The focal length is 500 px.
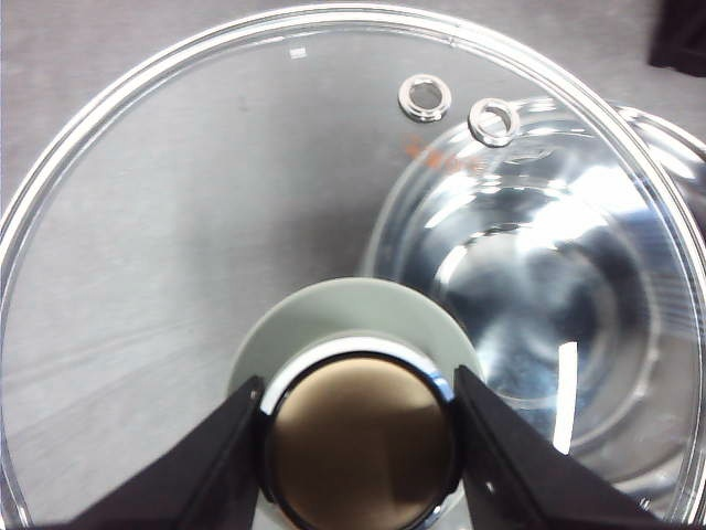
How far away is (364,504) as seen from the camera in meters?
0.102

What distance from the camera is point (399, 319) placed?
0.119 meters

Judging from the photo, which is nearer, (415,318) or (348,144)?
(415,318)

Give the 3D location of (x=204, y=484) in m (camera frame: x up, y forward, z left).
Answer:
(-0.035, 0.080, 0.026)

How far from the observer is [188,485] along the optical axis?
0.077 meters

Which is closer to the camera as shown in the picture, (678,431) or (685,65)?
(678,431)

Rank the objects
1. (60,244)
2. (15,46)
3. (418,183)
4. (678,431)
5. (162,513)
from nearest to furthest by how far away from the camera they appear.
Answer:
(162,513) → (678,431) → (418,183) → (60,244) → (15,46)

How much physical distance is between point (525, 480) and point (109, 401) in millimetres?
391

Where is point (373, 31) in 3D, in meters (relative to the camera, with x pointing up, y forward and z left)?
(0.074, 0.161, -0.002)

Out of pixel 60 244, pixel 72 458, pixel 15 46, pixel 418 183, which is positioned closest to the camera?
pixel 418 183

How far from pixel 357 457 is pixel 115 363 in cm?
35.7

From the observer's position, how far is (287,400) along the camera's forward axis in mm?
103

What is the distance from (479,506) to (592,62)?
0.477 metres

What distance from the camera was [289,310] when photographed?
0.123m

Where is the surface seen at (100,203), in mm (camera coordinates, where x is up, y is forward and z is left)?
(51, 426, 225)

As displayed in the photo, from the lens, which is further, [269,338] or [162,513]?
[269,338]

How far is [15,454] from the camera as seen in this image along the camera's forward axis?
0.379 metres

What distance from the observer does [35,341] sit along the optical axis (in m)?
0.398

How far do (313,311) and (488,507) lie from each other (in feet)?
0.182

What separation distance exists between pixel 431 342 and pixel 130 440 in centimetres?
34.8

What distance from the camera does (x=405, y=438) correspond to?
0.103 meters

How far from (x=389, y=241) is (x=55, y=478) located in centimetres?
31.0

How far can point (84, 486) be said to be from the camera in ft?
1.234
